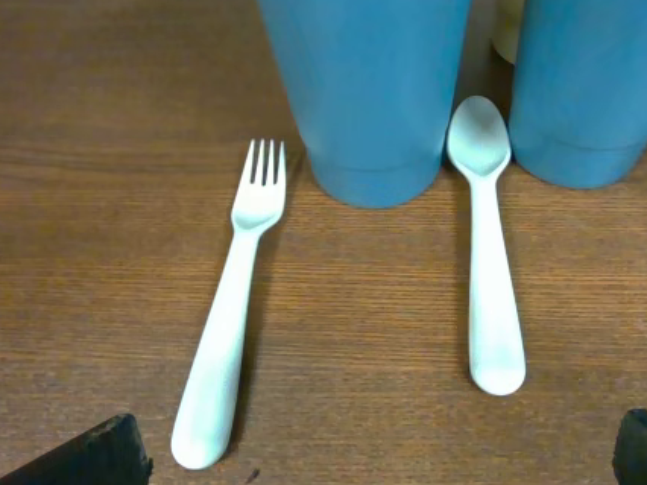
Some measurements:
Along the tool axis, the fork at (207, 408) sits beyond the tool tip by 7 cm.
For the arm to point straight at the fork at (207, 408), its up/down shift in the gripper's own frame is 6 cm down.
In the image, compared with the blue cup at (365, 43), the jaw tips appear lower.
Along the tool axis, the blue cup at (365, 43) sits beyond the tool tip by 11 cm.
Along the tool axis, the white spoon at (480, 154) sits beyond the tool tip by 18 cm.
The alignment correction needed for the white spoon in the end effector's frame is 5 cm to the right and 1 cm up.
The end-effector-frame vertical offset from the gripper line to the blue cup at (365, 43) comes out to 7 cm up.
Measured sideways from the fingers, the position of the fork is 7 cm to the left.
